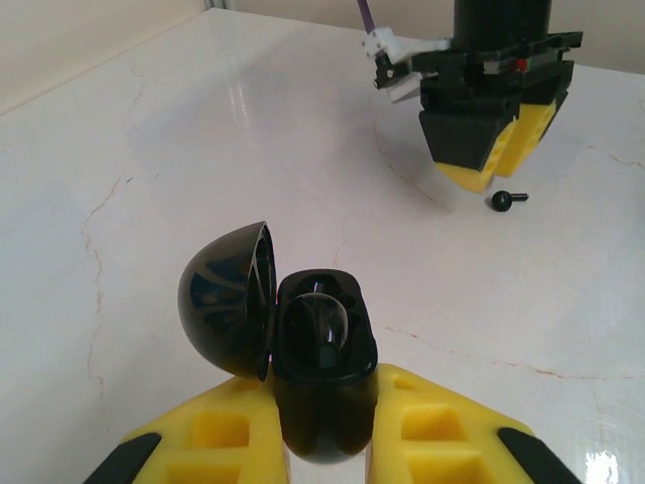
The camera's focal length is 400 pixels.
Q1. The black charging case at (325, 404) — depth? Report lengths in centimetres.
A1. 6.9 cm

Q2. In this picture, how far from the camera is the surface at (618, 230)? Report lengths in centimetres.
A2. 29.7 cm

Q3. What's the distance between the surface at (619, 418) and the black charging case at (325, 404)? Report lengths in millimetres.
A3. 218 mm

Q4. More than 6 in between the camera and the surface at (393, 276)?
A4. yes

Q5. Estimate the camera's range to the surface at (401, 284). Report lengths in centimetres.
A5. 27.0 cm

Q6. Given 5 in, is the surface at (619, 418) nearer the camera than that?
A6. no

